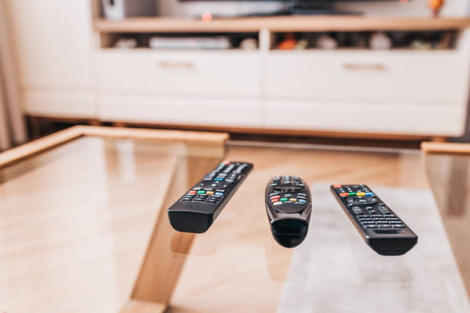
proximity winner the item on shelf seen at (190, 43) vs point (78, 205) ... Point (78, 205)
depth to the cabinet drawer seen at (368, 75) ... 2.58 m
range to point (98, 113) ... 2.90 m
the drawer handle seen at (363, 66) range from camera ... 2.56 m
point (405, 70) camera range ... 2.55 m
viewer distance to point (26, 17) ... 2.85 m
